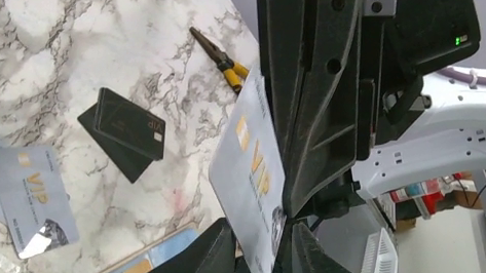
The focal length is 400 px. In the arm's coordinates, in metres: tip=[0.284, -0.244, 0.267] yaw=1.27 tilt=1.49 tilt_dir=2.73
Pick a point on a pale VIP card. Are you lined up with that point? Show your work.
Pale VIP card: pixel (246, 172)
Where the gripper would land if lowered vertically: (252, 235)
Offset right in the picture ~ -0.019 m
Offset up in the picture ~ 0.014 m
Picture right, in the arm's axes = (cos(yaw), sin(yaw)) = (cos(1.27), sin(1.27)) = (0.296, 0.955)
Picture up, in the arm's axes = (-sin(yaw), cos(yaw)) = (-0.955, 0.296)
Move = offset right * picture right + offset up * picture up = -0.019 * (0.296, 0.955) + 0.014 * (-0.955, 0.296) = (-0.019, -0.014) m
New position = tip + move = (0.284, -0.244) + (-0.019, -0.014) = (0.265, -0.258) m
Length of the move = sqrt((-0.019)**2 + (-0.014)**2) = 0.024 m
Lined up (within 0.02 m)? 0.024 >= 0.02, so no
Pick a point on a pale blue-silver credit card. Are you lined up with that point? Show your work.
Pale blue-silver credit card: pixel (26, 177)
Where the gripper would land if lowered vertically: (252, 235)
Offset right in the picture ~ -0.001 m
Offset up in the picture ~ 0.117 m
Picture right, in the arm's axes = (cos(yaw), sin(yaw)) = (cos(1.27), sin(1.27)) = (0.296, 0.955)
Picture up, in the arm's axes = (-sin(yaw), cos(yaw)) = (-0.955, 0.296)
Move = offset right * picture right + offset up * picture up = -0.001 * (0.296, 0.955) + 0.117 * (-0.955, 0.296) = (-0.112, 0.034) m
New position = tip + move = (0.284, -0.244) + (-0.112, 0.034) = (0.172, -0.210) m
Length of the move = sqrt((-0.112)**2 + 0.034**2) = 0.117 m
Lined up (within 0.02 m)? 0.117 >= 0.02, so no
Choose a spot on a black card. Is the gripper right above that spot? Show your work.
Black card: pixel (122, 121)
Where the gripper would land if lowered vertically: (252, 235)
Offset right in the picture ~ 0.068 m, ignoring height (the point only appears left of the landing spot because of the viewpoint)
Offset up in the picture ~ 0.223 m
Picture right, in the arm's axes = (cos(yaw), sin(yaw)) = (cos(1.27), sin(1.27)) = (0.296, 0.955)
Picture up, in the arm's axes = (-sin(yaw), cos(yaw)) = (-0.955, 0.296)
Move = offset right * picture right + offset up * picture up = 0.068 * (0.296, 0.955) + 0.223 * (-0.955, 0.296) = (-0.193, 0.131) m
New position = tip + move = (0.284, -0.244) + (-0.193, 0.131) = (0.091, -0.113) m
Length of the move = sqrt((-0.193)**2 + 0.131**2) = 0.233 m
Lined up (within 0.02 m)? 0.233 >= 0.02, so no
